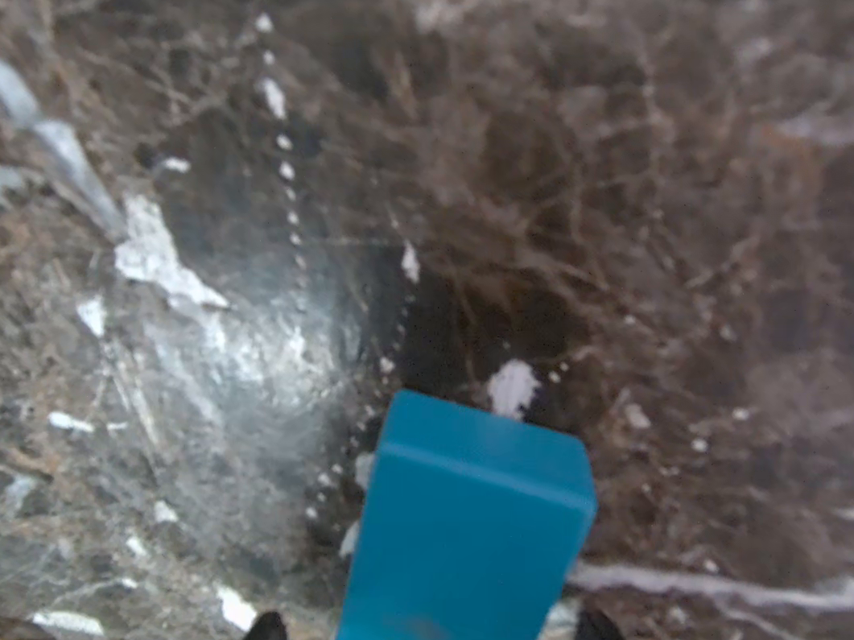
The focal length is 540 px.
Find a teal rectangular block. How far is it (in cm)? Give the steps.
Position in the image: (478, 510)
Opposite edges: (354, 558), (547, 611)
Size in the image = √((547 − 354)² + (611 − 558)²) = 200 px
Actual size ≈ 2.8 cm
Distance = focal length × actual size ÷ size in the image = 540 × 2.8 ÷ 200 = 7.6 cm
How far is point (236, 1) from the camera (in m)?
0.07
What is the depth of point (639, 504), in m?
0.09
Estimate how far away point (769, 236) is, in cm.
6.9
